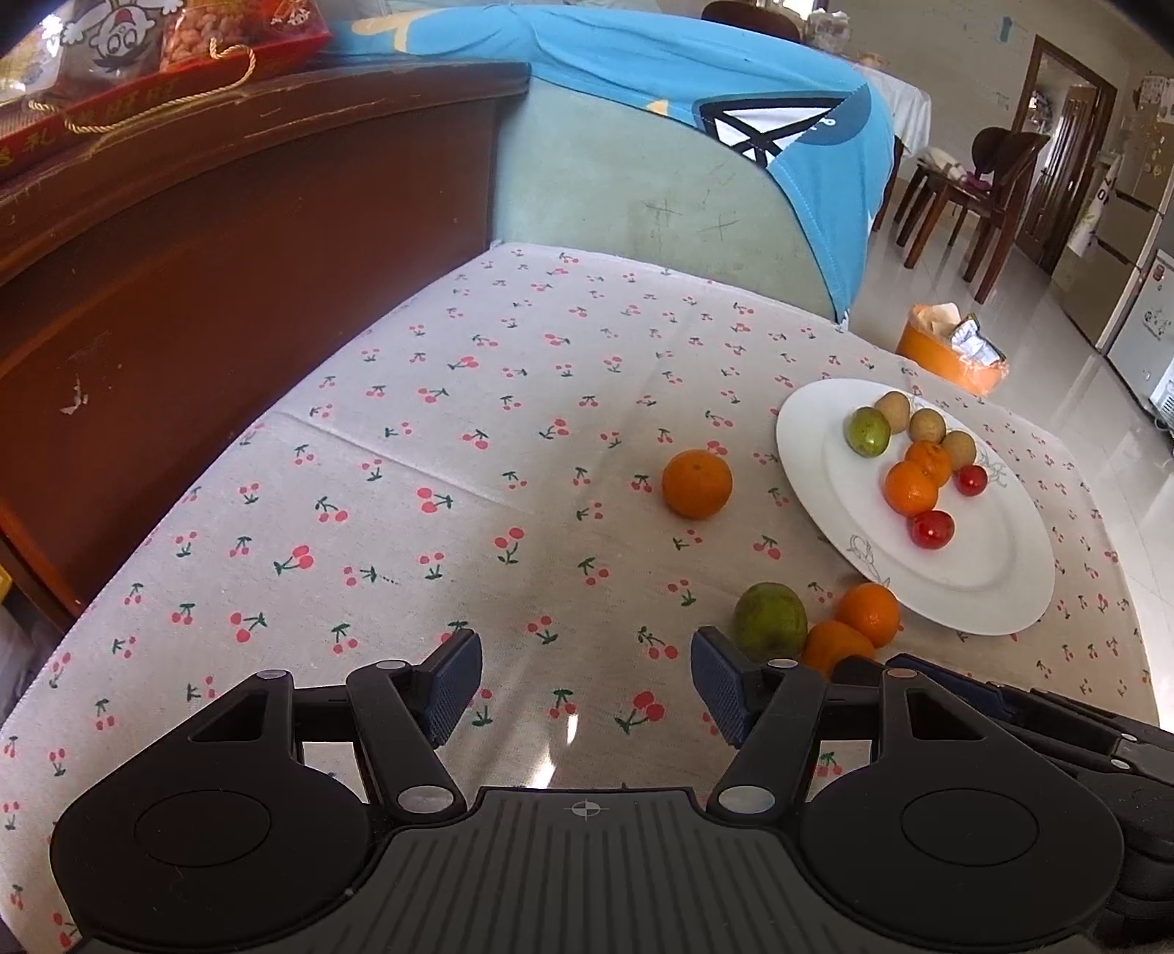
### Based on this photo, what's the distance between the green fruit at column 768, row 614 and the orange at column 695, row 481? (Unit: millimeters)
around 73 mm

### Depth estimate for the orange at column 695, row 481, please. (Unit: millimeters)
around 244 mm

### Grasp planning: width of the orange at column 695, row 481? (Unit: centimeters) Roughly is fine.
around 3 cm

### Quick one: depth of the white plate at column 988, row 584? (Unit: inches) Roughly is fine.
around 10 in

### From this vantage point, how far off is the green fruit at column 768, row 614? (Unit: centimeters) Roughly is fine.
around 20 cm

